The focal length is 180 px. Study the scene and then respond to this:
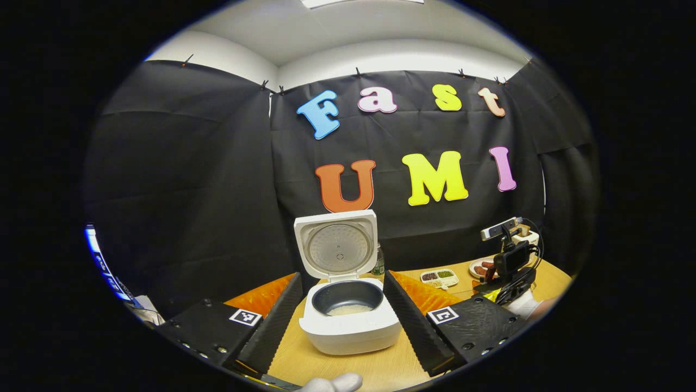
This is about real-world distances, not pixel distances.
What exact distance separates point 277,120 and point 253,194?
1.759ft

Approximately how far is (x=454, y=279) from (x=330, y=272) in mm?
478

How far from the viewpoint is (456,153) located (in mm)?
762

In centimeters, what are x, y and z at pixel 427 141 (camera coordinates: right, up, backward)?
(41.7, 33.4, -79.2)

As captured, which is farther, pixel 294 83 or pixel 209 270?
pixel 294 83

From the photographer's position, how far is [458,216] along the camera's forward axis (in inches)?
30.33

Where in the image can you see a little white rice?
(348, 311)

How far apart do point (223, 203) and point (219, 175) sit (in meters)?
0.140

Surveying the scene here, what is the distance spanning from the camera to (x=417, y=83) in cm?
77.7

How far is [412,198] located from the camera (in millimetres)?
809

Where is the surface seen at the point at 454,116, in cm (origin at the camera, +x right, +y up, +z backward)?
(60.4, 52.0, -74.4)

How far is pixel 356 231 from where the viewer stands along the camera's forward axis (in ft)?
1.534

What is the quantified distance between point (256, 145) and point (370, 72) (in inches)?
33.97

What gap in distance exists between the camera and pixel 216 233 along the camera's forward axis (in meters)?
0.558

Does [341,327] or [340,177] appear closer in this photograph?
[341,327]

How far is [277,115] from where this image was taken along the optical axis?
894mm

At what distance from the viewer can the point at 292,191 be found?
2.936 ft

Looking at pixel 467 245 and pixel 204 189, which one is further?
pixel 467 245
